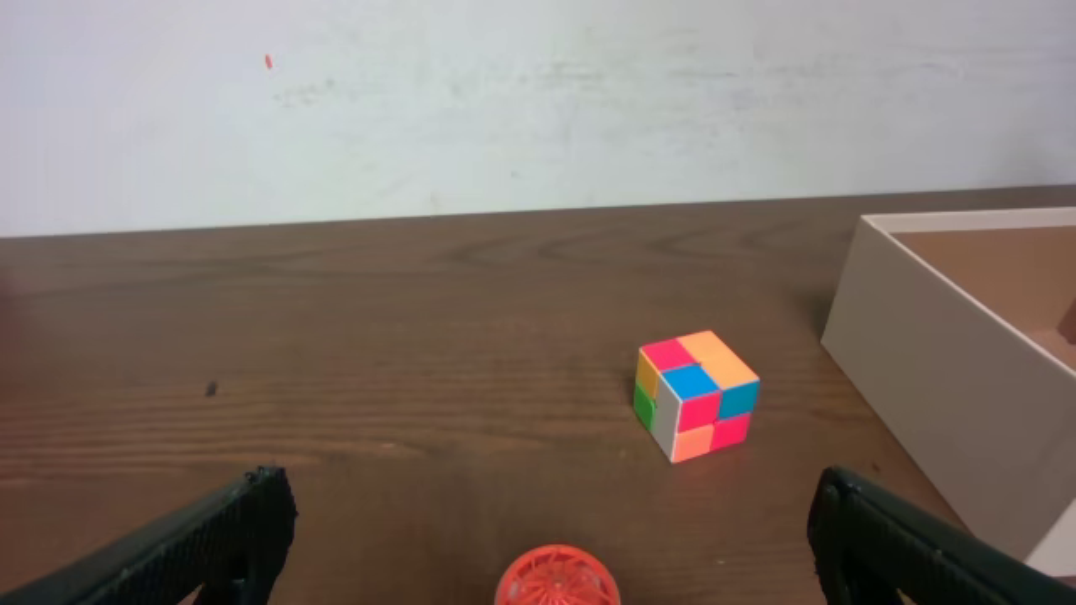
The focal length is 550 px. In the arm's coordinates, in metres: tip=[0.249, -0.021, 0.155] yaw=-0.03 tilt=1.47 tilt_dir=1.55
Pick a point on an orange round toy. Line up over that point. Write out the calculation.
Orange round toy: pixel (555, 577)
Going straight down, the gripper lands: below the image
Error right in the image ≈ 0.005 m
Error up in the image ≈ 0.071 m
Image right, in the arm's axes = (cos(yaw), sin(yaw)) = (cos(-0.03), sin(-0.03)) = (1.000, -0.030)
Image up, in the arm's axes = (-sin(yaw), cos(yaw)) = (0.030, 1.000)
Move = error right × image right + error up × image up = 0.005 × (1.000, -0.030) + 0.071 × (0.030, 1.000) = (0.007, 0.071) m
Target = tip + move = (0.249, -0.021) + (0.007, 0.071) = (0.256, 0.050) m
Length of the move = √(0.007² + 0.071²) = 0.071 m
Lined up before the move (within 0.02 m)? 0.071 ≥ 0.02, so no
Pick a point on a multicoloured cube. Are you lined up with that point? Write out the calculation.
Multicoloured cube: pixel (696, 385)
Going straight down, the gripper lands: below the image
Error right in the image ≈ 0.081 m
Error up in the image ≈ 0.163 m
Image right, in the arm's axes = (cos(yaw), sin(yaw)) = (cos(-0.03), sin(-0.03)) = (1.000, -0.030)
Image up, in the arm's axes = (-sin(yaw), cos(yaw)) = (0.030, 1.000)
Move = error right × image right + error up × image up = 0.081 × (1.000, -0.030) + 0.163 × (0.030, 1.000) = (0.086, 0.161) m
Target = tip + move = (0.249, -0.021) + (0.086, 0.161) = (0.335, 0.140) m
Length of the move = √(0.086² + 0.161²) = 0.183 m
Lined up (within 0.02 m)? 0.183 ≥ 0.02, so no
